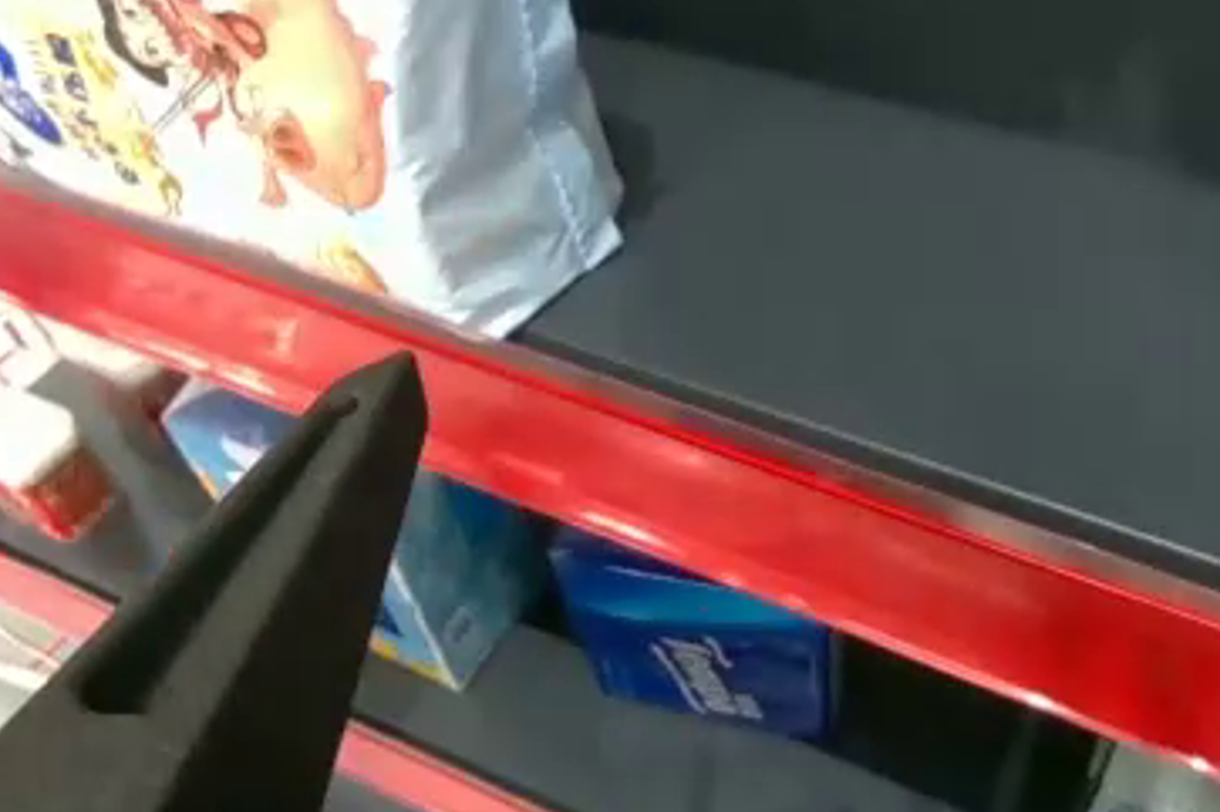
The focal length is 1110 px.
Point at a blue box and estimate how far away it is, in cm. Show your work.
Position in the image: (699, 648)
Edges: (564, 600), (835, 703)
Span in the image = sqrt((835 - 564)**2 + (703 - 600)**2) = 290 px
True span ~ 15.9 cm
Distance from the camera = focal length * true span / span in the image = 1110 * 15.9 / 290 = 60.9 cm
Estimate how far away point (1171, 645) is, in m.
0.239
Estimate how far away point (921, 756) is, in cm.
64.1
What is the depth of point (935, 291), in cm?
29.8
